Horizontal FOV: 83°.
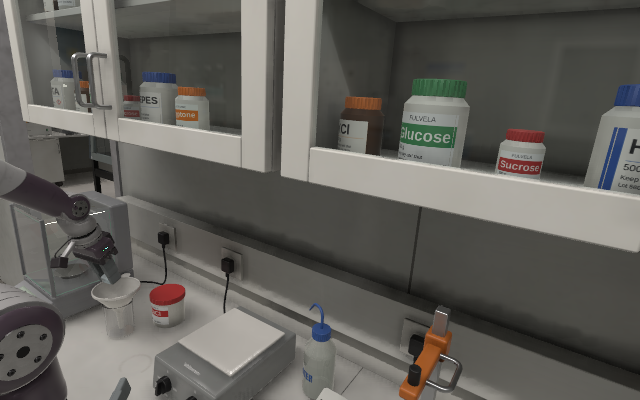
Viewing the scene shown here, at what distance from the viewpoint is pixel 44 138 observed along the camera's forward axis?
17.221ft

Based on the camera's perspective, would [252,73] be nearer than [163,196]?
Yes

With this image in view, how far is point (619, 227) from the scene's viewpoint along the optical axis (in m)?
0.320

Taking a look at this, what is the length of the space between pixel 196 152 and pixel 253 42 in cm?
21.8

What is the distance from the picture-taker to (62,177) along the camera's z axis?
550.1 cm

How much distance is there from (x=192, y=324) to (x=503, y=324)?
81.4 centimetres

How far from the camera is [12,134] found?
2.111 meters

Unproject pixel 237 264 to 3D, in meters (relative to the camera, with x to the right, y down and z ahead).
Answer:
(-0.238, 0.186, 1.043)

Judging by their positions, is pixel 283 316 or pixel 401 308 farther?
pixel 283 316

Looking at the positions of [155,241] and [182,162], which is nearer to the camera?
[182,162]

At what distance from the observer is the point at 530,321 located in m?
0.695

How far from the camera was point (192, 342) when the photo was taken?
32.55 inches

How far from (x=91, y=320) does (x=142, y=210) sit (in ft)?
1.311

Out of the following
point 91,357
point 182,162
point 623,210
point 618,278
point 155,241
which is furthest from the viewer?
point 155,241

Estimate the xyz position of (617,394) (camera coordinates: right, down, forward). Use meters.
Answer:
(0.483, 0.316, 0.587)

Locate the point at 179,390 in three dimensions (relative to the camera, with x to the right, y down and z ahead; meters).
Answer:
(-0.292, 0.397, 0.753)

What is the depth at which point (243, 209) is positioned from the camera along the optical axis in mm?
1084

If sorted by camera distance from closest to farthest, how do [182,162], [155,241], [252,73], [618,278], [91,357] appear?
[252,73]
[618,278]
[91,357]
[182,162]
[155,241]

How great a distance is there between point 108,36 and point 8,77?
1938 millimetres

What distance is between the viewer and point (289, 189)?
3.174 feet

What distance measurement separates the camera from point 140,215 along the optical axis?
1.307m

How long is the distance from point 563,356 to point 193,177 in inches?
42.02

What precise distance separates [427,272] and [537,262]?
213mm
